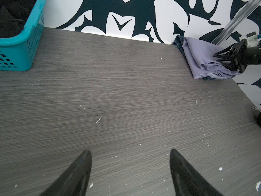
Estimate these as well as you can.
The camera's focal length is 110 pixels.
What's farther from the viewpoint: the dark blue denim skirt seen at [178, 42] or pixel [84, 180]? dark blue denim skirt seen at [178, 42]
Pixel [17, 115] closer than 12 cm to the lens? No
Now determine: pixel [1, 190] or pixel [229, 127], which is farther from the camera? pixel [229, 127]
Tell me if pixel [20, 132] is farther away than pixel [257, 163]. No
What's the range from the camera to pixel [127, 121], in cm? 28.6
